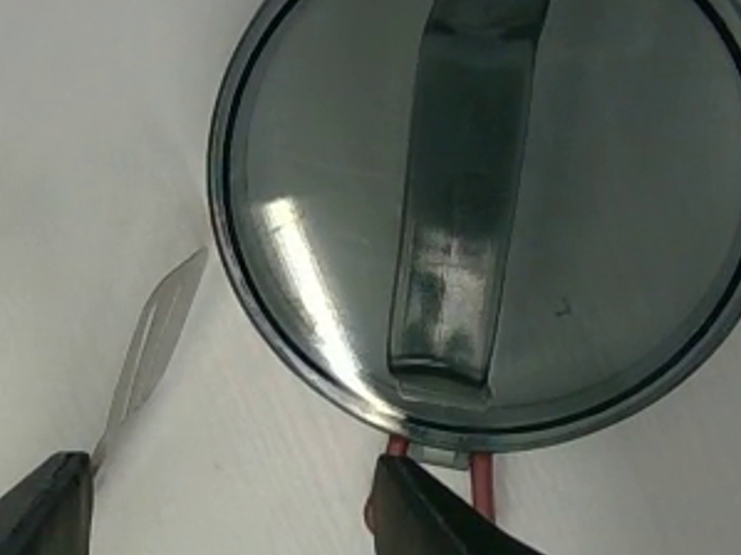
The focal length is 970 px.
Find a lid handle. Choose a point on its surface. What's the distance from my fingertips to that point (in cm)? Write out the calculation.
Where the fingertips would meet: pixel (228, 474), depth: about 14.9 cm
Lid handle: pixel (491, 3), depth: about 20.9 cm
Forward = object depth - fingertip depth = 20.9 - 14.9 = 6.0 cm
Right of the fingertips: about 5.6 cm
Down from the fingertips: about -9.4 cm
Straight-line distance = sqrt(forward^2 + right^2 + down^2) = sqrt(6.0^2 + 5.6^2 + (-9.4)^2) = 12.5 cm
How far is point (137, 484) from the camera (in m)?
0.323
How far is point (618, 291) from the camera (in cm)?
24.4
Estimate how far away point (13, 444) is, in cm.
33.5
